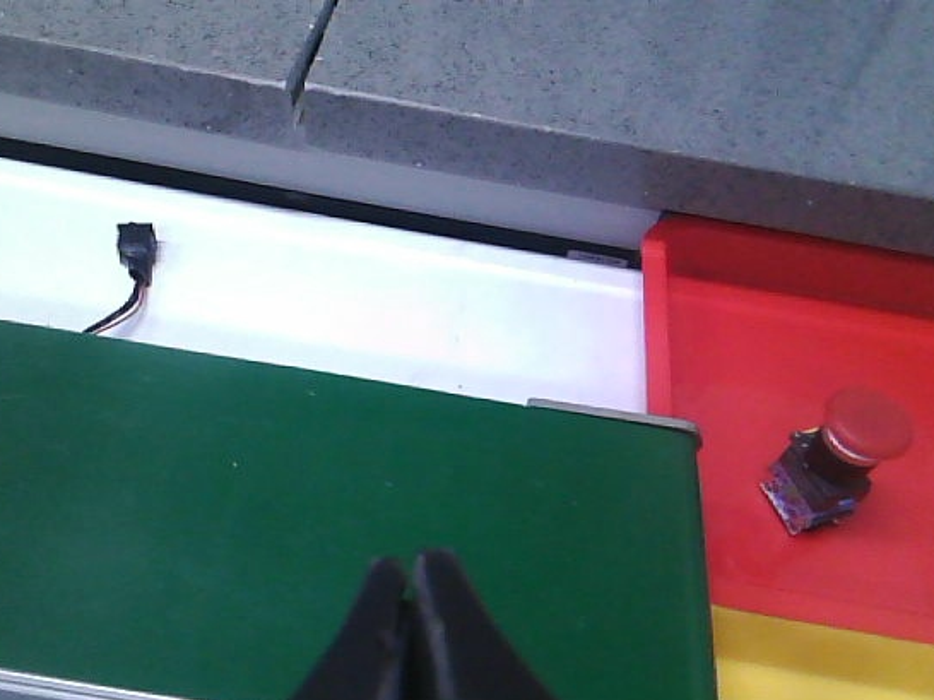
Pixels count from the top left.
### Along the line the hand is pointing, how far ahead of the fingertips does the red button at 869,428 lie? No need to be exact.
25cm

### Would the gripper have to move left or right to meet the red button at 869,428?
right

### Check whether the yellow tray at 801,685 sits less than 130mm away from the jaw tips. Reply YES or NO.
NO

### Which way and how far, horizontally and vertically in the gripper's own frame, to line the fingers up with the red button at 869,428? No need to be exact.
20cm right, 8cm down

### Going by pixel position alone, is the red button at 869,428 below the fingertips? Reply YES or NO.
NO

